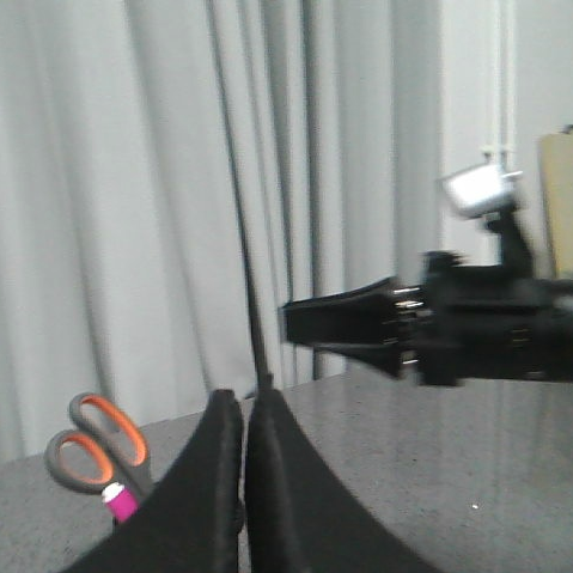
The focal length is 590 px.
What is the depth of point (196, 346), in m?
0.792
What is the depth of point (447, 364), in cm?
29.4
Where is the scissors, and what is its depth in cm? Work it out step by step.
Position in the image: (116, 469)
Edges: (63, 431), (150, 476)
Apparent span = sqrt((150 - 63)^2 + (476 - 431)^2) = 98 px
True span: about 7.1 cm
Distance = focal length * true span / apparent span = 590 * 7.1 / 98 = 42.7 cm
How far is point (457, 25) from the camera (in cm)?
101.3
